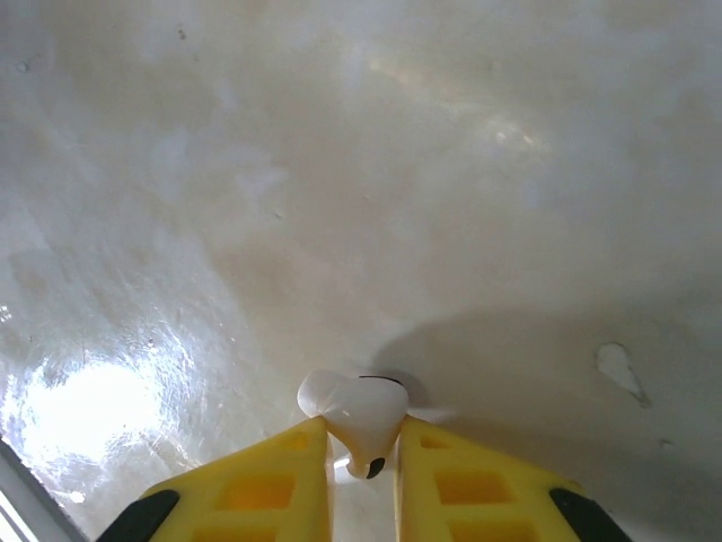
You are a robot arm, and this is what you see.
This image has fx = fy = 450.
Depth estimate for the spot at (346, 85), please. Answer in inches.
3.4 inches.
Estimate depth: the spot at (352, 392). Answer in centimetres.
9.5 centimetres.
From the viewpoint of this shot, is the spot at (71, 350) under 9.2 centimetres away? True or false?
False.
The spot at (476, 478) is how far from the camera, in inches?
2.8 inches.
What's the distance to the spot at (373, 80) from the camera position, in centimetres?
8.3 centimetres.
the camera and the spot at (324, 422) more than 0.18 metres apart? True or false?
False.
